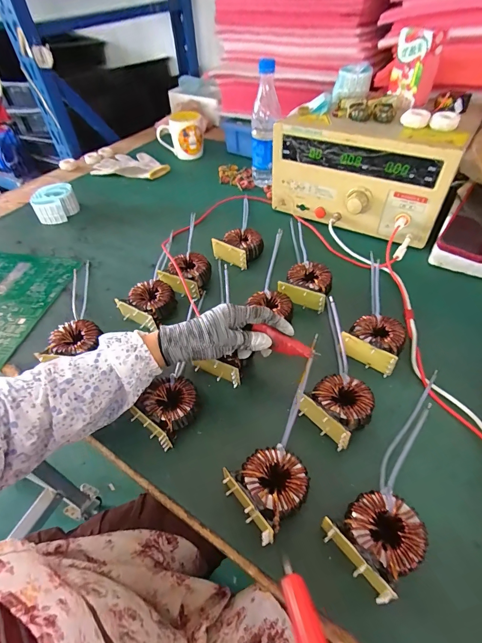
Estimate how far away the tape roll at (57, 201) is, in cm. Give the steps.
Endpoints: (34, 211), (75, 195)
True span ≈ 10.0 cm
Span in the image = √((75 − 34)² + (211 − 195)²) = 44 px
Focal length ≈ 340 px
Distance from the camera = focal length × true span / span in the image = 340 × 10.0 / 44 = 77.3 cm
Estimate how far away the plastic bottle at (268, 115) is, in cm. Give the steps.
Endpoints: (273, 59), (257, 186)
True span ≈ 27.8 cm
Span in the image = √((273 − 257)² + (186 − 59)²) = 128 px
Distance from the camera = focal length × true span / span in the image = 340 × 27.8 / 128 = 73.8 cm
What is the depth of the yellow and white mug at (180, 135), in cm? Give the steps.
Endpoints: (181, 110), (181, 160)
True span ≈ 13.5 cm
Span in the image = 160 − 110 = 50 px
Distance from the camera = focal length × true span / span in the image = 340 × 13.5 / 50 = 91.8 cm
